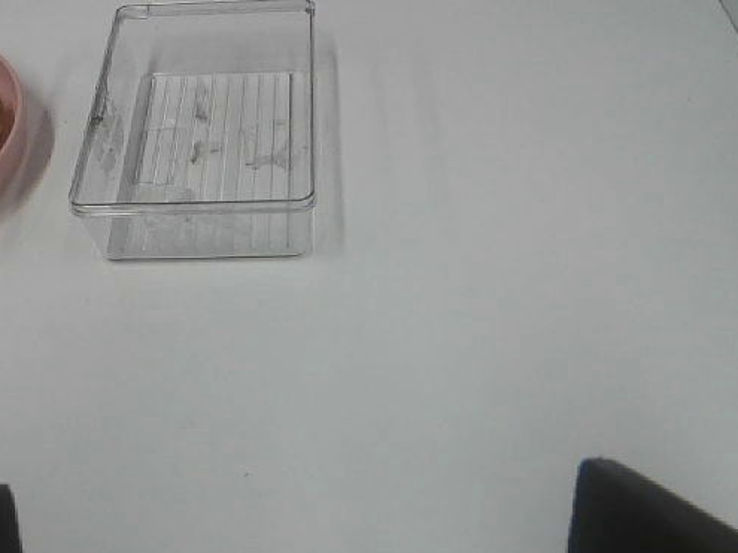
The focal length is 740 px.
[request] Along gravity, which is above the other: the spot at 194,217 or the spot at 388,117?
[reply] the spot at 194,217
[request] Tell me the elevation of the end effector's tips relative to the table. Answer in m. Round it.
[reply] 0.21 m
